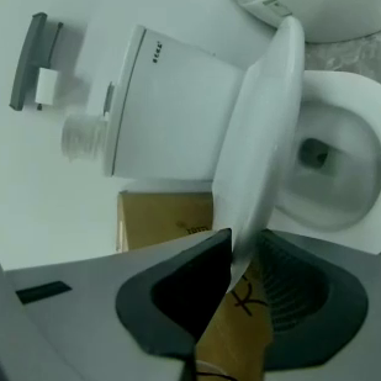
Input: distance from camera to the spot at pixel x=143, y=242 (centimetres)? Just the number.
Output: 55.9
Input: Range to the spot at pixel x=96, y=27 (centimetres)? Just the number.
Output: 46.4
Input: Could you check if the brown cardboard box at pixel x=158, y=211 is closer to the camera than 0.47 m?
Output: no
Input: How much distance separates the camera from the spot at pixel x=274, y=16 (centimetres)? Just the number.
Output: 43.0
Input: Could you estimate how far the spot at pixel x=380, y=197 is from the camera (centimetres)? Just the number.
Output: 17.4
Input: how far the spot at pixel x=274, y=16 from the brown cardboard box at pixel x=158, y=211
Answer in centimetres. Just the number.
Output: 84.3
